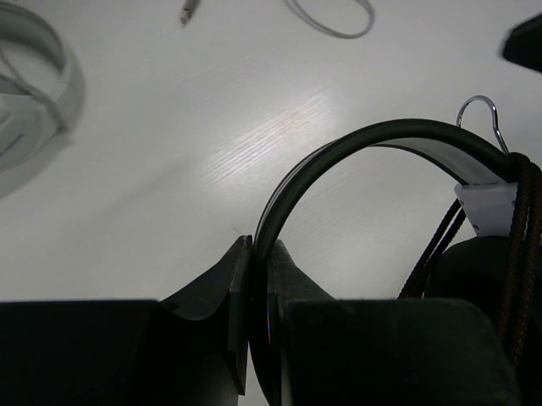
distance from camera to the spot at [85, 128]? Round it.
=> ~40 cm
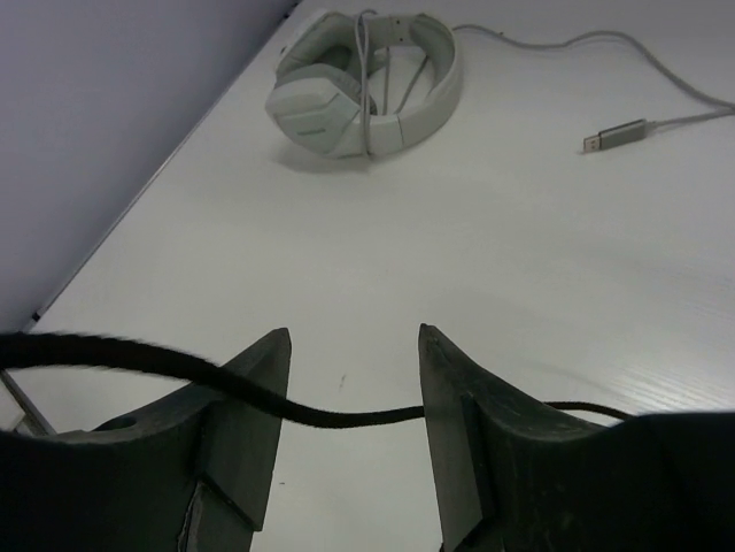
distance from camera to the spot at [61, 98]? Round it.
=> ~57 cm
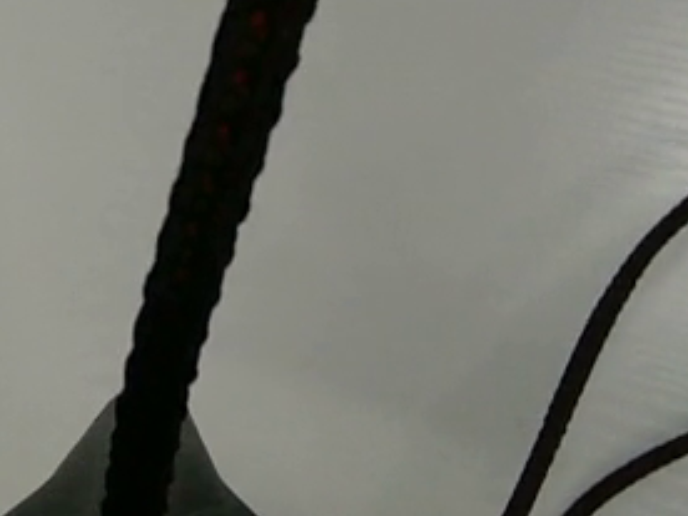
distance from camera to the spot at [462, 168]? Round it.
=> ~26 cm
